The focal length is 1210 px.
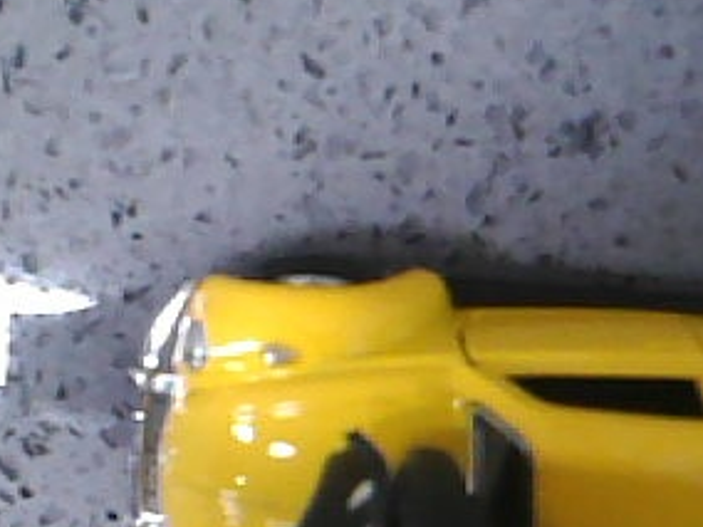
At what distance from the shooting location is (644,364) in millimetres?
130

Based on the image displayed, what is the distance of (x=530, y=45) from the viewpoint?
152 millimetres

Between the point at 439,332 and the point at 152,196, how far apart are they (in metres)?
0.045

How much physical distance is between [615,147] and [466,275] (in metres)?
0.025

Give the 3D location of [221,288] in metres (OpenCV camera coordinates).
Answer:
(-0.015, 0.003, 0.138)

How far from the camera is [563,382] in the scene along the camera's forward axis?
0.129 meters

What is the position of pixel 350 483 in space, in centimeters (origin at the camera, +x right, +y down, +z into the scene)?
(0.0, 1.9, 10.5)

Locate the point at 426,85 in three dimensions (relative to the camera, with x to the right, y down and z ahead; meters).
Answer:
(0.010, -0.023, 0.153)

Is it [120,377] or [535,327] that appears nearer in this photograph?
[535,327]

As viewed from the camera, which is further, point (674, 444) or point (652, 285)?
point (652, 285)

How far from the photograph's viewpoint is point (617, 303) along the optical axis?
155 mm

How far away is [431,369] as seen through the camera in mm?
127

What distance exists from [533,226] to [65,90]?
0.062 meters

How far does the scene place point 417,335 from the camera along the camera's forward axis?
133 mm

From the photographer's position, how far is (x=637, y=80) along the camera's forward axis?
0.499 ft

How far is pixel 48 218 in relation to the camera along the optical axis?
0.514 ft

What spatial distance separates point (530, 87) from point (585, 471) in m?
0.054

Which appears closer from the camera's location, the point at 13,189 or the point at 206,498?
the point at 206,498

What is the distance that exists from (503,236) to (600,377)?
0.102 feet

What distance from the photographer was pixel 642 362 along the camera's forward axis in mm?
130

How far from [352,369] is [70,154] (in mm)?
51
